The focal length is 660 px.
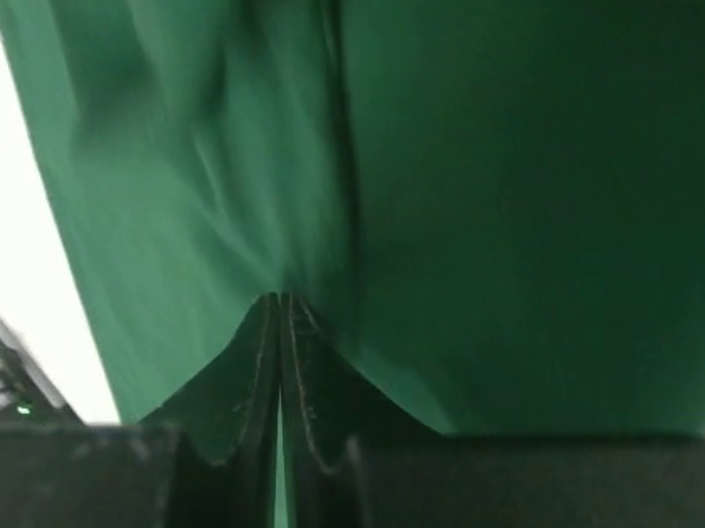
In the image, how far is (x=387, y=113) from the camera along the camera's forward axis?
0.106 m

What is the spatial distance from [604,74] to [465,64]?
19 mm

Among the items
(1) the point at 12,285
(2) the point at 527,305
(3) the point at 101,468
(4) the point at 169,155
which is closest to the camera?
(3) the point at 101,468

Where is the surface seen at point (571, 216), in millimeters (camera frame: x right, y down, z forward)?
(30, -7, 96)

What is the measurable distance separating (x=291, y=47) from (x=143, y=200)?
0.296 ft

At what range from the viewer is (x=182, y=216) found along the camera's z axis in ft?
0.562

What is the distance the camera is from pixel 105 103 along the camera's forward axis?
6.67 inches

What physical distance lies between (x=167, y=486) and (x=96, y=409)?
41.2cm

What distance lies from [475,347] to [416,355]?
0.014 m

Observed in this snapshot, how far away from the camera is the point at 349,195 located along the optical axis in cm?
12.0

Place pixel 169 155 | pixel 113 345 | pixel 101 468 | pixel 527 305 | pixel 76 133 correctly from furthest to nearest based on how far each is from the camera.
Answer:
1. pixel 113 345
2. pixel 76 133
3. pixel 169 155
4. pixel 527 305
5. pixel 101 468

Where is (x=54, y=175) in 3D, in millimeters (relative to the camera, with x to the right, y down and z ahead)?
(-106, -32, 226)

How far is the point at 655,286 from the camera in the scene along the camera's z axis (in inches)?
3.71

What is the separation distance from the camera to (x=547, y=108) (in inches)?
3.51

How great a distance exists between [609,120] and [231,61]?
7.0 centimetres

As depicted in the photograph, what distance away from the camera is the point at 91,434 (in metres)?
0.034

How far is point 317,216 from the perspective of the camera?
0.127 meters

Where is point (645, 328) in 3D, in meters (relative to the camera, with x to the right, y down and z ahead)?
(0.041, 0.009, 0.099)

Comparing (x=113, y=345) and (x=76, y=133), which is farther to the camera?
(x=113, y=345)

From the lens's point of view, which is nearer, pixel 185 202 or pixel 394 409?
pixel 394 409

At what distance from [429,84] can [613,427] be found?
0.062 meters

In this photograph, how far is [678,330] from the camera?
9.6cm

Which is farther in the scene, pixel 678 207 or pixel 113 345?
pixel 113 345
